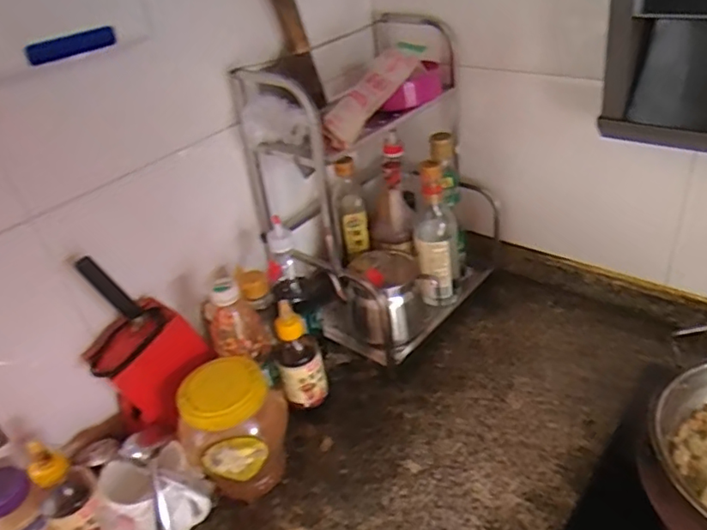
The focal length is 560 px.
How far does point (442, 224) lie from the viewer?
85.8cm

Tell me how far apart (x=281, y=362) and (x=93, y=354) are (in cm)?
22.3

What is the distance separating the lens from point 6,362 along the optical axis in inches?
31.13

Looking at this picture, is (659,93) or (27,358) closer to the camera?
(27,358)

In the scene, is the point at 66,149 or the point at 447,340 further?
the point at 447,340

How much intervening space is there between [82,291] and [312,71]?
1.464 feet

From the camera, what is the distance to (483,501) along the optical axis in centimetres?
64.0

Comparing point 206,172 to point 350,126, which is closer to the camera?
point 350,126

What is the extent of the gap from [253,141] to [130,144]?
0.171 metres

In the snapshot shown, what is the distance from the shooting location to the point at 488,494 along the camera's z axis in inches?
25.41

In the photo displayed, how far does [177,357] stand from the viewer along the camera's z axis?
2.311ft

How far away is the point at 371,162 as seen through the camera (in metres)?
1.017

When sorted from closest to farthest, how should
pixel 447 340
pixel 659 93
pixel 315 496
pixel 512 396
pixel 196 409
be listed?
pixel 196 409 → pixel 315 496 → pixel 512 396 → pixel 447 340 → pixel 659 93

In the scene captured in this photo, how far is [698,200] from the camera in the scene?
2.456 ft

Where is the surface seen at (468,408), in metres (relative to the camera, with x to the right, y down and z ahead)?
(0.155, 0.194, 0.752)

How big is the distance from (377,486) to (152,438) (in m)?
0.272

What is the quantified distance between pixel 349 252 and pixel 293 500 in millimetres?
385

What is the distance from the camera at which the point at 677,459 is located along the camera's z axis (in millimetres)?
554

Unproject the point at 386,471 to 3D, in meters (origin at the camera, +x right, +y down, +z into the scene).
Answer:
(0.041, 0.254, 0.692)

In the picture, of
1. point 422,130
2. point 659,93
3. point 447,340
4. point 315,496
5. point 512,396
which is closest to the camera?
point 315,496

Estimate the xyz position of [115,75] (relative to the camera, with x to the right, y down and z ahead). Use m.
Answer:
(-0.268, -0.213, 0.651)

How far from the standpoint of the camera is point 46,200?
61.9cm

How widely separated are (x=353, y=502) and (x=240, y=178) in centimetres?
49.7
